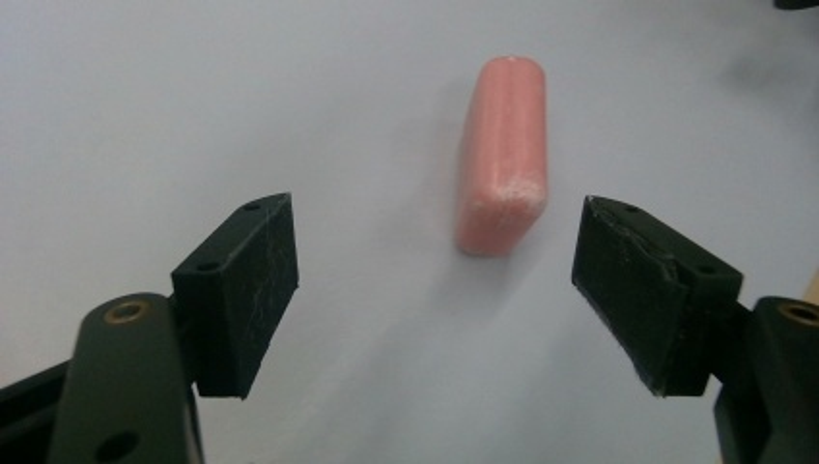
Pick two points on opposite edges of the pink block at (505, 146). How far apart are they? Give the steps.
Real size ≈ 8.7 cm
Endpoints: (497, 255), (513, 57)
Size in pixels = sqrt((513 - 497)^2 + (255 - 57)^2) = 199 px
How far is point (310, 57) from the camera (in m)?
0.25
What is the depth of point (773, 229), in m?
0.21
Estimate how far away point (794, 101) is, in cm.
24.8
